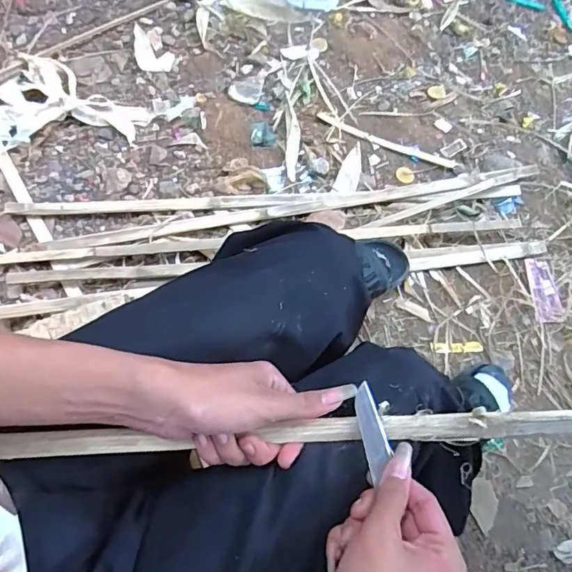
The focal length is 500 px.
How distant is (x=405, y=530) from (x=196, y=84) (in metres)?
0.98

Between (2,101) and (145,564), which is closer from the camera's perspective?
(145,564)

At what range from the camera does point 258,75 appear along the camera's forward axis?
3.529 ft

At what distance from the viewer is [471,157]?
102.3cm

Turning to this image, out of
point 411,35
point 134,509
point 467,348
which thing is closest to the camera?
point 134,509

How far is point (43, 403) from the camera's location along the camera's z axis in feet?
1.04

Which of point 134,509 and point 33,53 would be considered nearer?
point 134,509

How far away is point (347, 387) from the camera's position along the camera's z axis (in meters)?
0.37

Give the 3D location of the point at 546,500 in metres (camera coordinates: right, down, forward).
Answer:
(0.415, 0.342, 0.800)

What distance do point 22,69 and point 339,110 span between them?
2.167ft

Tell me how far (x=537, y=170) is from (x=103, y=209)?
2.798 ft

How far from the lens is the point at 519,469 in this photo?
81.8 cm

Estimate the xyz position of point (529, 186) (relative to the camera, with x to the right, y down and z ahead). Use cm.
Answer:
(48.5, -19.7, 99.8)

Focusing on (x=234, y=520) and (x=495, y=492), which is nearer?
(x=234, y=520)

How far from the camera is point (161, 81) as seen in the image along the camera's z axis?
1.08 m

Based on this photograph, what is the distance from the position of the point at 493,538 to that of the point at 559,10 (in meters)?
1.15

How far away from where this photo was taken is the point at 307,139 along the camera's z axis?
3.368 feet

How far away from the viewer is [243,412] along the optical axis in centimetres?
33.4

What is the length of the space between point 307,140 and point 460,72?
38.6 centimetres

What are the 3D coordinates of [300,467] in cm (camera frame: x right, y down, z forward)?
(1.0, 13.2, 36.5)

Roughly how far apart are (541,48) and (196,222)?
86.8cm

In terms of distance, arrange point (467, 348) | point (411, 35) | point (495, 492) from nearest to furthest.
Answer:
point (495, 492), point (467, 348), point (411, 35)

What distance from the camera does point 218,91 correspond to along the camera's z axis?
1.06m
